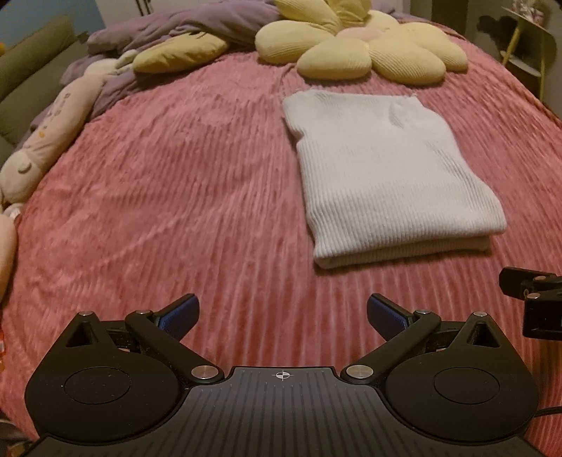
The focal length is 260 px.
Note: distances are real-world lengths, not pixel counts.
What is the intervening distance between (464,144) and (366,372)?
15.31 inches

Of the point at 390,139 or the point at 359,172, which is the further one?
the point at 390,139

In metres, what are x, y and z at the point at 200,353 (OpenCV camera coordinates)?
(-0.074, 0.110, 0.213)

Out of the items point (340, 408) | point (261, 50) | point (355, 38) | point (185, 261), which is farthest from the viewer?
point (261, 50)

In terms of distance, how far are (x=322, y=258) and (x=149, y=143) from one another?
399 mm

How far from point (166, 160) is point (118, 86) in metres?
0.506

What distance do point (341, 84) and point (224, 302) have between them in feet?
1.390

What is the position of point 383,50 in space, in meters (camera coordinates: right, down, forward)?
(0.203, -0.362, 0.404)

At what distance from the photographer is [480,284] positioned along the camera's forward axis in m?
0.198

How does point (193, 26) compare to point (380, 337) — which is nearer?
point (380, 337)

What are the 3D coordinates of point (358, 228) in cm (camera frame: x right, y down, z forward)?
(6.5, -0.3, 21.7)

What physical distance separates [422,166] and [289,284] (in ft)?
0.599

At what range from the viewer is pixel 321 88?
0.430m

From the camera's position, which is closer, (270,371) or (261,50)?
(270,371)

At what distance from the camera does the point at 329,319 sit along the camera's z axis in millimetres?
214

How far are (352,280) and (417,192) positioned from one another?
0.102 meters

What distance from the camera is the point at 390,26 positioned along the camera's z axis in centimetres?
54.3

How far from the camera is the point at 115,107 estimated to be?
23.29 inches

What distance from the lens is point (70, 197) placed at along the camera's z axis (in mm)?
402

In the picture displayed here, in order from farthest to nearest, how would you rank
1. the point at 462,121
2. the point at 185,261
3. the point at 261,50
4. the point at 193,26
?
the point at 193,26 → the point at 261,50 → the point at 462,121 → the point at 185,261

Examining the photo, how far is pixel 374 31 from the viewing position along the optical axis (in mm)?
501

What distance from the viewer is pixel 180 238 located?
0.964 ft

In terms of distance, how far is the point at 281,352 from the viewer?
0.668 feet
